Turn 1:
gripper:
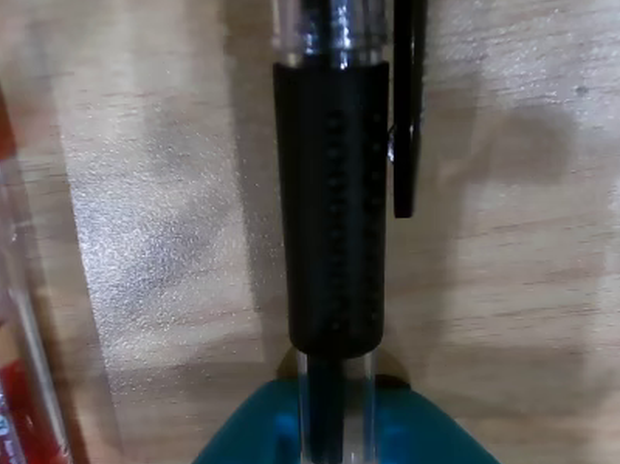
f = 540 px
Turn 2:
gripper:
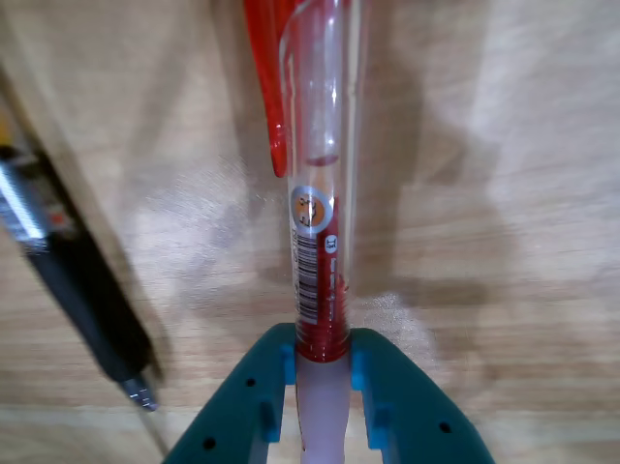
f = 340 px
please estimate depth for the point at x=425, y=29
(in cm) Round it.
That's 10 cm.
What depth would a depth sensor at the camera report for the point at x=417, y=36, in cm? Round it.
Roughly 10 cm.
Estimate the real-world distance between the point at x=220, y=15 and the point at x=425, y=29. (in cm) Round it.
I'd say 6 cm.
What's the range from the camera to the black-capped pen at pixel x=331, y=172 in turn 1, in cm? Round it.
Close to 10 cm.
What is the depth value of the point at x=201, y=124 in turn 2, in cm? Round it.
I'd say 12 cm.
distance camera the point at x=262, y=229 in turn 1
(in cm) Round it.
That's 13 cm.
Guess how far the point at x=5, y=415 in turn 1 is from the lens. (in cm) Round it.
13 cm or so.
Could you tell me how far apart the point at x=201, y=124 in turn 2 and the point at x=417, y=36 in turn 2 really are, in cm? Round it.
Straight line: 7 cm.
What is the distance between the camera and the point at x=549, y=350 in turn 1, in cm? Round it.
That's 13 cm.
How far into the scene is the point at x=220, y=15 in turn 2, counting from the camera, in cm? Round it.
Estimated at 10 cm.
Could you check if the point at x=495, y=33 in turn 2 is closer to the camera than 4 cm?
Nope.
